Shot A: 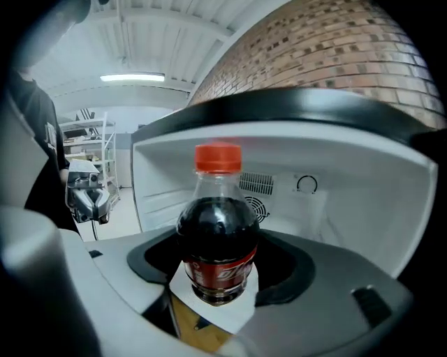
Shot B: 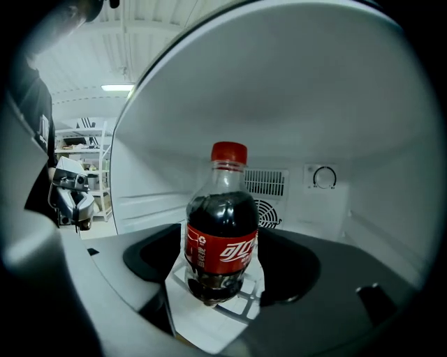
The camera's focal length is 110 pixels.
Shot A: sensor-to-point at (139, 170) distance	215 mm
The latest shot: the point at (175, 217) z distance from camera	275 mm
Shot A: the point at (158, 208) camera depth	264 mm
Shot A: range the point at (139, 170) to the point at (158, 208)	118 mm
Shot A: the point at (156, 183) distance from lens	254 mm
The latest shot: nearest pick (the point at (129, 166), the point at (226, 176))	the point at (226, 176)
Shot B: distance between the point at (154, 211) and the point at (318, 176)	374 mm
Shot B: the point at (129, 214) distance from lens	173 mm
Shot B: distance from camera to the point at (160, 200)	241 mm
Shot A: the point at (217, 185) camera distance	68 mm
